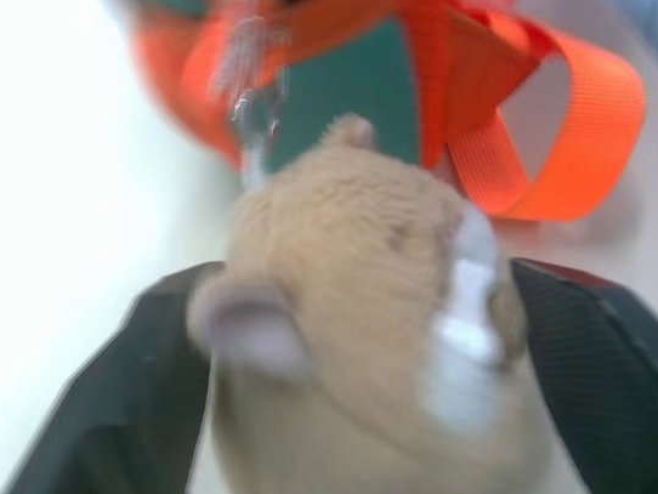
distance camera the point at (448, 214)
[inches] 3.2 inches or so.
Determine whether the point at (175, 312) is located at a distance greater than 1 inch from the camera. Yes
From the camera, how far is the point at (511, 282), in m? 0.089 meters or so.
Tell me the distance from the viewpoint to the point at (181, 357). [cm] 7.0 centimeters.
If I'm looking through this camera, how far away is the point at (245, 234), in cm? Approximately 8.0 centimeters.
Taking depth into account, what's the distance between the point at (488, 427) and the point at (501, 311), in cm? My estimate is 2.1 centimeters.
